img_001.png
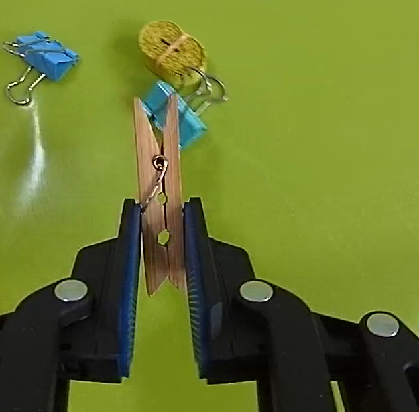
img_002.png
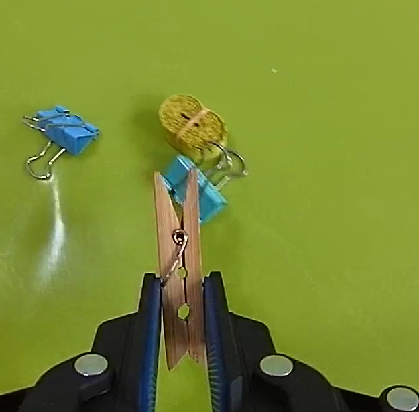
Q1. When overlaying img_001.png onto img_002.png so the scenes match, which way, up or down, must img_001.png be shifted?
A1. down

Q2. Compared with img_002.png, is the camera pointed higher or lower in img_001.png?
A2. lower

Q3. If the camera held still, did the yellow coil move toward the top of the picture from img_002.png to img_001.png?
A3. yes

